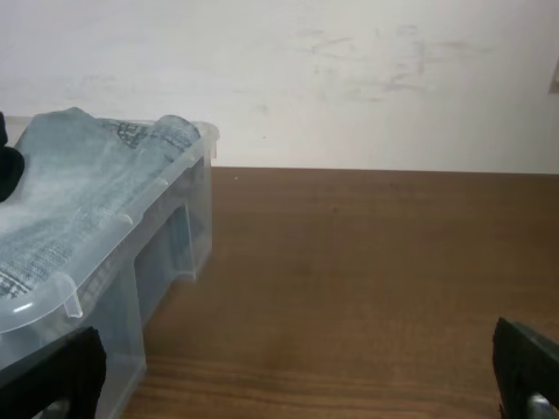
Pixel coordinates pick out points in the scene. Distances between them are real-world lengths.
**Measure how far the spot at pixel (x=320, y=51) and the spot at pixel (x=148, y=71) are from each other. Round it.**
10 inches

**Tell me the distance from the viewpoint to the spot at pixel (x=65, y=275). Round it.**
7 inches

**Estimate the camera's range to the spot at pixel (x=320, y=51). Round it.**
21 inches

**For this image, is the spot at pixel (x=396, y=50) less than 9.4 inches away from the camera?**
no

